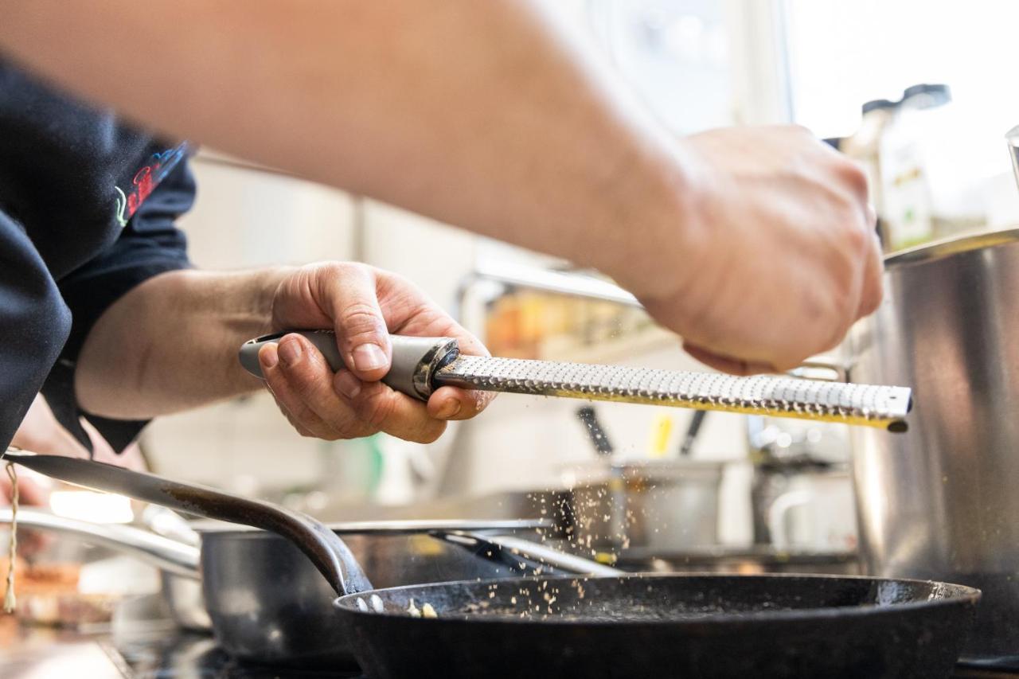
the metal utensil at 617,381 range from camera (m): 0.693
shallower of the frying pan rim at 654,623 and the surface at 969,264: frying pan rim at 654,623
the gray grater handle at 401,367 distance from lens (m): 0.822
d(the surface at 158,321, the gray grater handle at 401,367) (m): 0.299
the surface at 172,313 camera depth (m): 1.044
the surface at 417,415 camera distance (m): 0.843
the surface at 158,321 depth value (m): 1.050
